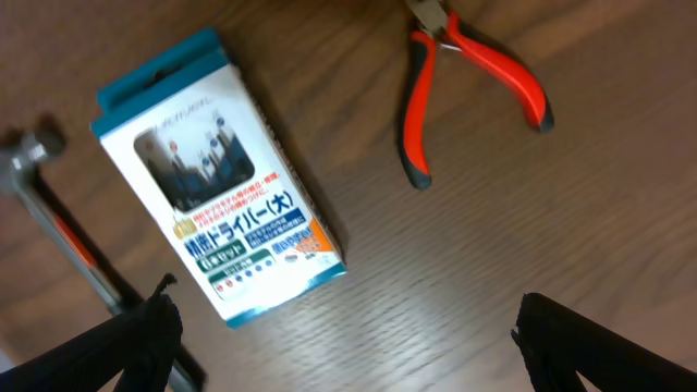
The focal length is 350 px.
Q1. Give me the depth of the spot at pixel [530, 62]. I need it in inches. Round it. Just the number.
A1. 8

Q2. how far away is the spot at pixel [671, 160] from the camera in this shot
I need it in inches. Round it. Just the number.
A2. 8

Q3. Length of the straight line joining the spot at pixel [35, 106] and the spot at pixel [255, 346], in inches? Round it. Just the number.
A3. 7

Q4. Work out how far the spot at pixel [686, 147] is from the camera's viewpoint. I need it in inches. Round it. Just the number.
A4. 8

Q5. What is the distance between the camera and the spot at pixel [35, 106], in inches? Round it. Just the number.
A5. 7

